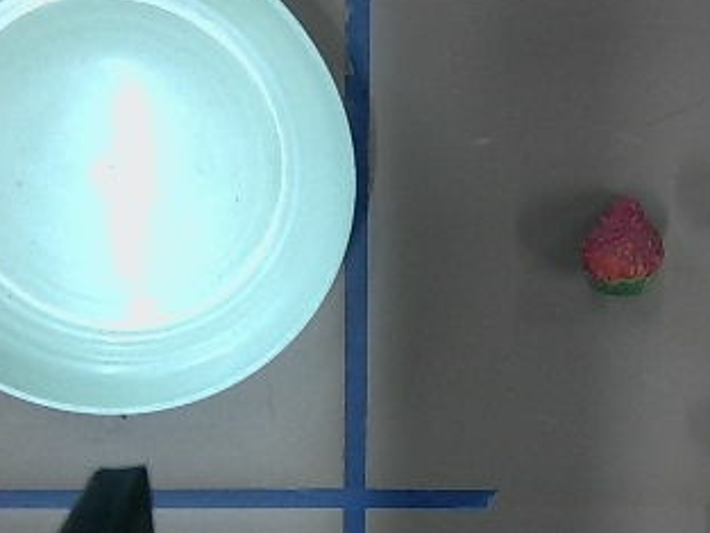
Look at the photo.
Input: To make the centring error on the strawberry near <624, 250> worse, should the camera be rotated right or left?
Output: left
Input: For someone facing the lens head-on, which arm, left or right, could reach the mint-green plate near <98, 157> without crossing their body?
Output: right
